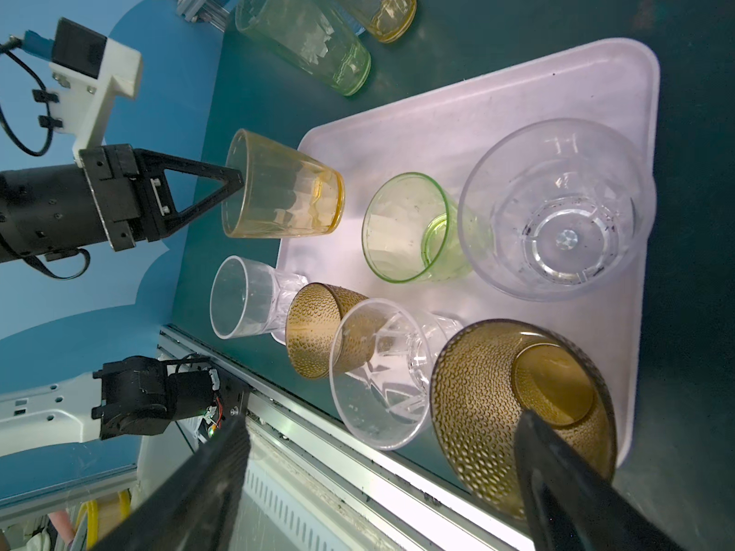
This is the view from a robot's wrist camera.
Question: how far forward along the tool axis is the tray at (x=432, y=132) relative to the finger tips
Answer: Approximately 26.3cm.

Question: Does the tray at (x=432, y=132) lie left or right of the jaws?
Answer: Right.

